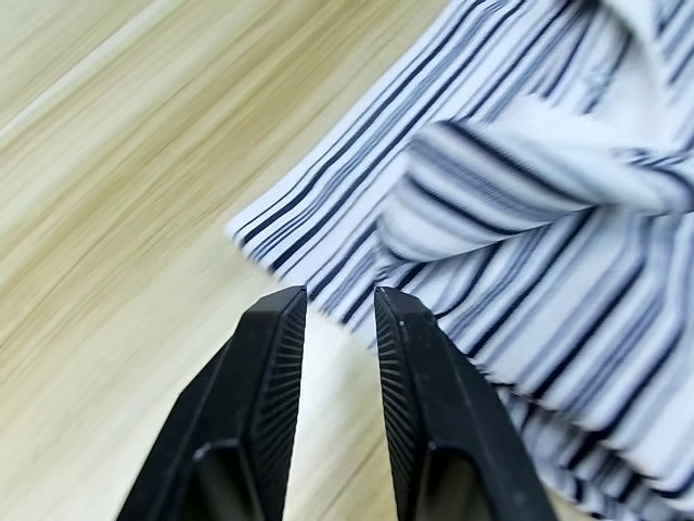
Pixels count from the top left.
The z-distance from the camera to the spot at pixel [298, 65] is 0.18 meters.
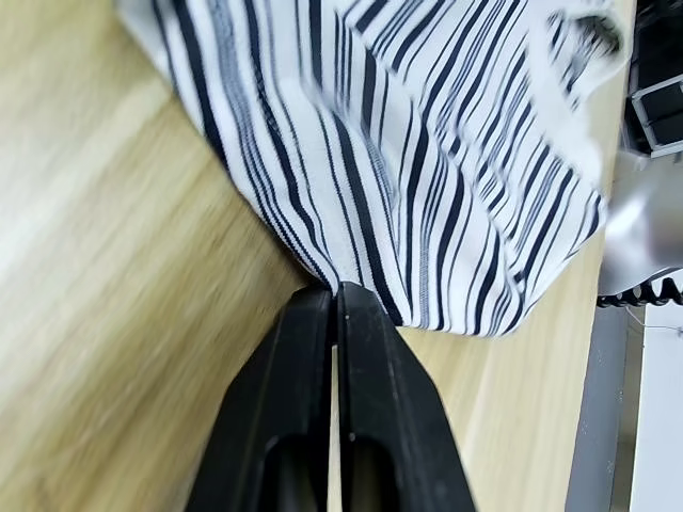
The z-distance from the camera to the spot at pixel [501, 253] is 0.14 meters.
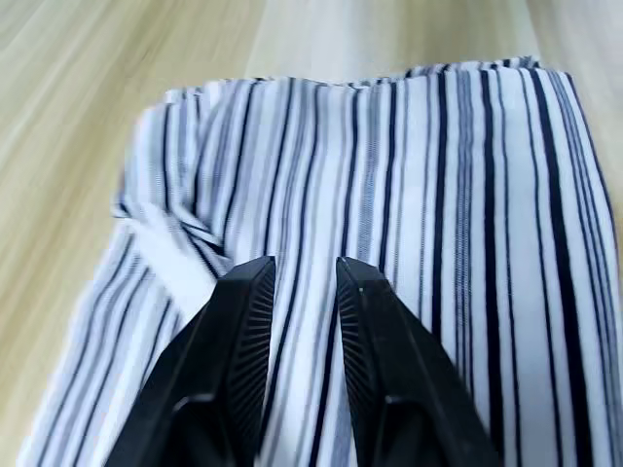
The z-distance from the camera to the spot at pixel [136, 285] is 0.15 meters.
